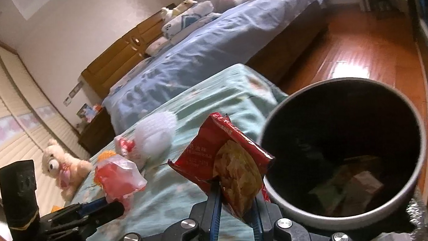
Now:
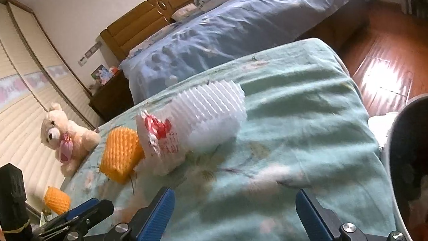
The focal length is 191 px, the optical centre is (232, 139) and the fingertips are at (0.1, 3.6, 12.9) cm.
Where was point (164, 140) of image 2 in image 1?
[131, 153]
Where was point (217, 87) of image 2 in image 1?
[157, 115]
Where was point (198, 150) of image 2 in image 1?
[151, 156]
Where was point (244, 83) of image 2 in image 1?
[183, 109]
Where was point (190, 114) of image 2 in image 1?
[142, 134]
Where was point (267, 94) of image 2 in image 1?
[193, 114]
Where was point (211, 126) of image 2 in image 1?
[154, 139]
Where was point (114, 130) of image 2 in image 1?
[101, 153]
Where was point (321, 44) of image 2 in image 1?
[238, 69]
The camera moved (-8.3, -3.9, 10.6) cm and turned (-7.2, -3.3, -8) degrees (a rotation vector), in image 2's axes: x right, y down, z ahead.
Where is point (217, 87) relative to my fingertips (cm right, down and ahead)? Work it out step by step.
Match in image 1: (157, 115)
Lens distortion: too large to triangulate
Depth by eye ≈ 19.2 cm
Right of the camera ≈ -1.6 cm
Down from the camera ≈ -5.4 cm
From the fingertips = (right, down, depth) - fingertips = (-1.6, -5.4, 19.2) - (0.1, 3.6, 12.9) = (-1.7, -9.0, 6.3) cm
If I closed now, would that point be between the fingertips? no
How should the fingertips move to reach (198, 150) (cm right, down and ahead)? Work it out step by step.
Match in image 1: (151, 156)
Lens distortion: too large to triangulate
Depth by eye ≈ 19.8 cm
Right of the camera = (x - centre x) * depth / focal length = (198 - 232) * 19.8 / 191 = -3.5 cm
Down from the camera = (y - centre y) * depth / focal length = (150 - 139) * 19.8 / 191 = 1.1 cm
From the fingertips = (right, down, depth) - fingertips = (-3.5, 1.1, 19.8) - (0.1, 3.6, 12.9) = (-3.6, -2.5, 6.9) cm
If I closed now, would that point be between the fingertips? no
